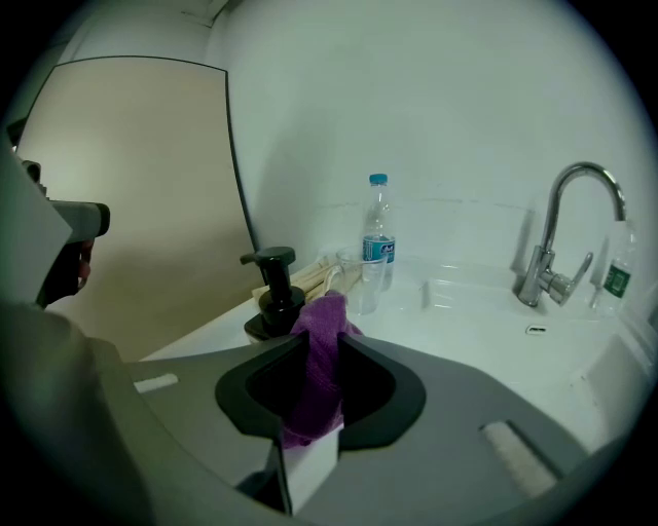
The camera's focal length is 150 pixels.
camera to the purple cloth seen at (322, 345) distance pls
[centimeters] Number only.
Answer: 9
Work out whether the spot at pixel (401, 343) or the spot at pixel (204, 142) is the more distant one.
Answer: spot at pixel (204, 142)
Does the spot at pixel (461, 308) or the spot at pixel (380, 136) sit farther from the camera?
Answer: spot at pixel (380, 136)
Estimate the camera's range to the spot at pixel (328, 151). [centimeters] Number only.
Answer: 35
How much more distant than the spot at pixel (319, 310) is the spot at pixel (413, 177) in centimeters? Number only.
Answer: 17
